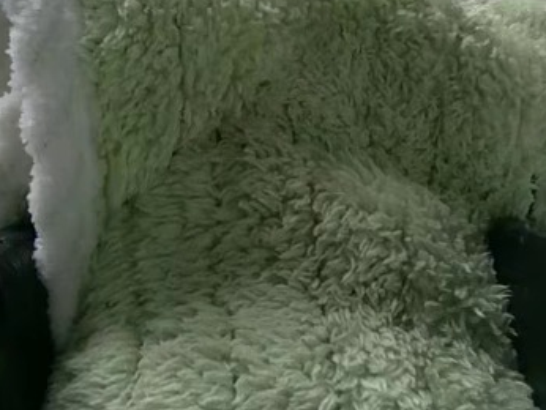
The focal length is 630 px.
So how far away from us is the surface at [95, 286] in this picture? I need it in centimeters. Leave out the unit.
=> 8.0
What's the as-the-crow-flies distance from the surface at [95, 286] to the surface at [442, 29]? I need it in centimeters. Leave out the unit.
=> 6.3
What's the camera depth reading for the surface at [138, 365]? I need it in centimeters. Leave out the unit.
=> 7.4
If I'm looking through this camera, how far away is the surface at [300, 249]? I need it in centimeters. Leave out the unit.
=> 8.5
